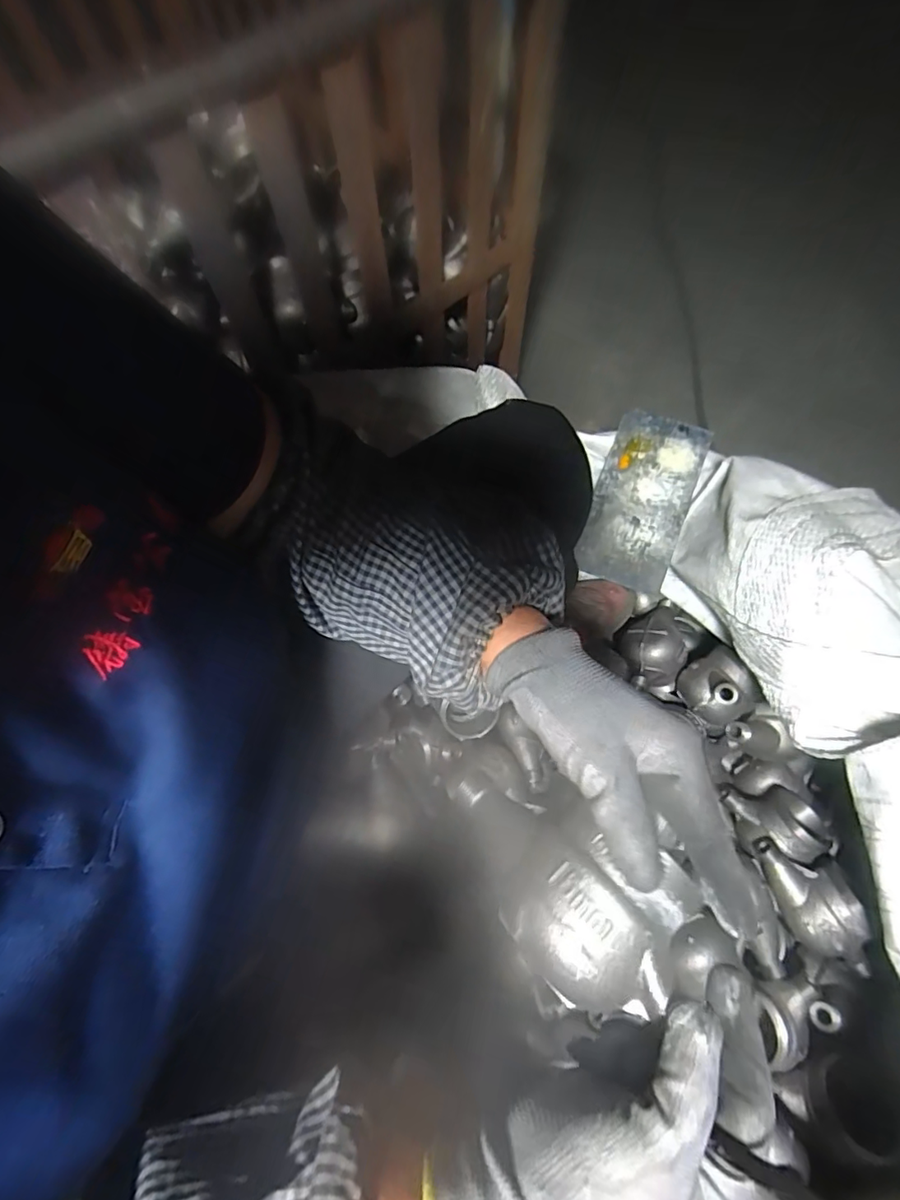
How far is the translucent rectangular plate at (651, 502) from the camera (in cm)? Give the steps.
Opposite edges: (668, 417), (613, 583)
Real size ≈ 22.8 cm
Size in pixels = √((668 − 613)² + (583 − 417)²) = 175 px
Focal length ≈ 530 px
Depth = focal length × real size / size in pixels = 530 × 22.8 / 175 = 69.1 cm
